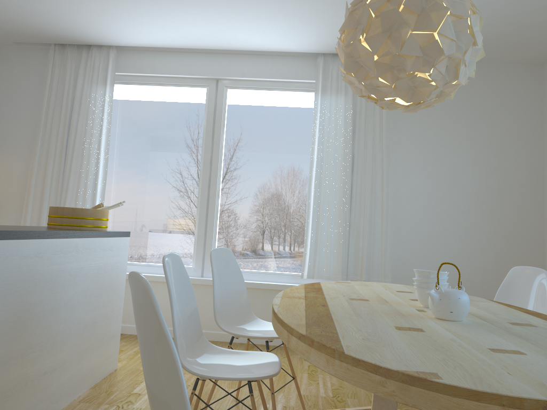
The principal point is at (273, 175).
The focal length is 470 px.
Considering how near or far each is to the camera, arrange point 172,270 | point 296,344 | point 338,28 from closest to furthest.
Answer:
point 296,344 → point 172,270 → point 338,28

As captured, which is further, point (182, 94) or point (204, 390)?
point (182, 94)

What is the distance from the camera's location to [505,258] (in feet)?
13.8

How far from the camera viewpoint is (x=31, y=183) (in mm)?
4475

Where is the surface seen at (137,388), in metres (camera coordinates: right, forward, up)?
(-0.84, 2.92, -1.32)

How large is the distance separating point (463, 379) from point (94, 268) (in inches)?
93.2

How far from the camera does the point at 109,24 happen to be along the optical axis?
4.10m

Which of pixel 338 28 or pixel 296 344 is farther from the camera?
pixel 338 28

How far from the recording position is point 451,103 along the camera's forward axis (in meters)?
4.41

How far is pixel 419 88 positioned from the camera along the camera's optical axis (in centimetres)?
197

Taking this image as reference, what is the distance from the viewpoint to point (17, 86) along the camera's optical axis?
4692 mm

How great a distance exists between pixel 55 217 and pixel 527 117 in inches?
159

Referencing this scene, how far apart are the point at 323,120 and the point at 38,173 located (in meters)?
2.76

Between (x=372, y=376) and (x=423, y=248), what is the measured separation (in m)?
3.37

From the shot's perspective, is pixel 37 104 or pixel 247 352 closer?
pixel 247 352

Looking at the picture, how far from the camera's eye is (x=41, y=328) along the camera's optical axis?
229 cm

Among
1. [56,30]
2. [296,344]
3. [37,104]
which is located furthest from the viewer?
[37,104]

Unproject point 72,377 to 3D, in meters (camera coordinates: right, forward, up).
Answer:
(-1.12, 2.64, -1.13)

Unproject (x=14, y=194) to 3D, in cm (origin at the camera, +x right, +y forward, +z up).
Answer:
(-250, 456, -19)

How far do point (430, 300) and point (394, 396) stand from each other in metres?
0.82

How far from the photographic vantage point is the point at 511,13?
3464mm

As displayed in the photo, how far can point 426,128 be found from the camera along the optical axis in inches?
173

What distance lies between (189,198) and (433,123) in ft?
7.90
